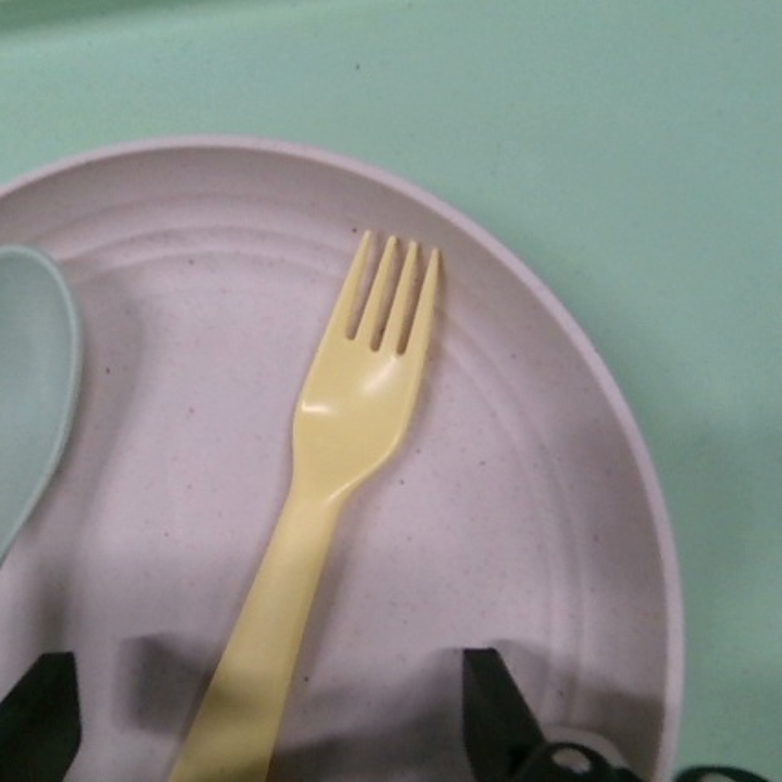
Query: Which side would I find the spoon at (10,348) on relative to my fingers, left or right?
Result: left
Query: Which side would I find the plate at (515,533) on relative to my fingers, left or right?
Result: right
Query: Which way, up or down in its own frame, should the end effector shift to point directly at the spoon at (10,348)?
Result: up
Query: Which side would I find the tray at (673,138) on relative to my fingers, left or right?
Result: right
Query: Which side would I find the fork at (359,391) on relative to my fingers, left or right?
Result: right
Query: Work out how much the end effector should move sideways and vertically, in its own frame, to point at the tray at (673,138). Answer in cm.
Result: 9.6 to the right and 12.3 up
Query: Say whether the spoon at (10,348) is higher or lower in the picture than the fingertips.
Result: higher
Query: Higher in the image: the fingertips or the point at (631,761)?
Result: the fingertips
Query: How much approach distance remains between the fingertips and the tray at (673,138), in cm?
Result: 1.8
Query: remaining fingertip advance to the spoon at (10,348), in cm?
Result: 1.0
